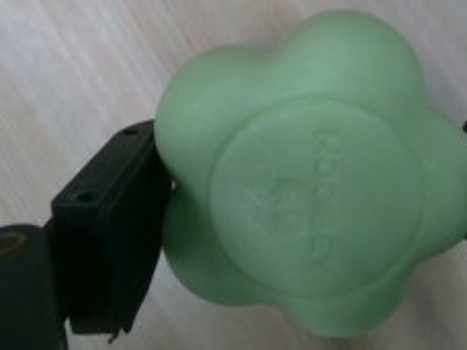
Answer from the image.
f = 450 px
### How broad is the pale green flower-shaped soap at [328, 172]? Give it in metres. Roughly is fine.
0.06 m

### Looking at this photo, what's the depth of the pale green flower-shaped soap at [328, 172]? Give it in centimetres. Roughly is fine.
7 cm

